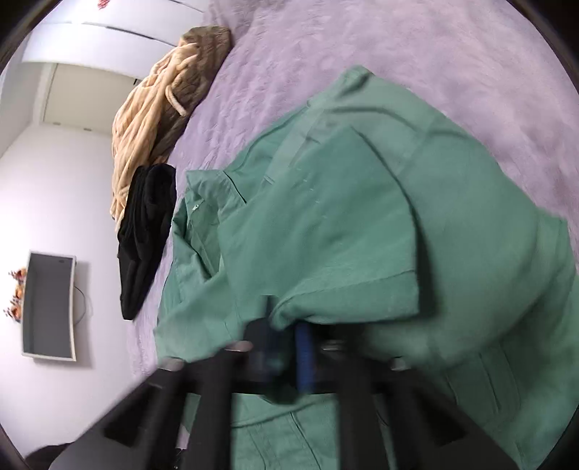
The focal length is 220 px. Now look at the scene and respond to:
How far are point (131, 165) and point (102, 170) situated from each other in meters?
1.823

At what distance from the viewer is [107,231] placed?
136.3 cm

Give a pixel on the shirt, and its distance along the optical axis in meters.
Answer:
(470, 253), 0.077 meters

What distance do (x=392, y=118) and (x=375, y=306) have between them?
11.9 cm

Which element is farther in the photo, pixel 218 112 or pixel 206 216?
pixel 218 112

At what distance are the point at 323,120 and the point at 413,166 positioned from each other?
3.28 inches

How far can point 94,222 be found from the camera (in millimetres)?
1300

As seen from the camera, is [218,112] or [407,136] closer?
[407,136]

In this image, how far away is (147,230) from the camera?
36.6 cm

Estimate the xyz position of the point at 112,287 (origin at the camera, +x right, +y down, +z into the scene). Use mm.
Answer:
(-1216, 294, 1203)

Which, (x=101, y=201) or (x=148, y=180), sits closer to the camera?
(x=148, y=180)

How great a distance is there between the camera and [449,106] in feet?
0.311

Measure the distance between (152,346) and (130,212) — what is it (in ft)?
1.009

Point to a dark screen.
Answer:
(49,307)

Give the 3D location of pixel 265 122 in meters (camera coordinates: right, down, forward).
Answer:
(-0.021, -0.142, 0.226)

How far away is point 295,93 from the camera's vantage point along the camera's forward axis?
202mm

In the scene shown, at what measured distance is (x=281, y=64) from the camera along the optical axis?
0.232m

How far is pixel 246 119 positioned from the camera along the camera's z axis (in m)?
0.256

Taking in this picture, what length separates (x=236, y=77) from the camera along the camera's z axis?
0.310 meters
